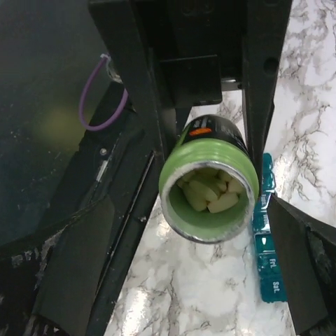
Give the along-axis distance from the fingertip plane to the organiser located at <267, 245>. Use a full sentence.
=> To be level with the organiser located at <267, 245>, the gripper must still advance 3.0 inches.
Determine how far the end effector tips are from the pills located at <208, 195>. Use a full sentence.
=> The pills located at <208, 195> is located 0.5 inches from the end effector's fingertips.
In the left-right direction, how far is the organiser located at <267, 245> from the fingers? Use a full sentence.
=> Relative to the jaws, the side-to-side position of the organiser located at <267, 245> is 3.8 inches to the right.
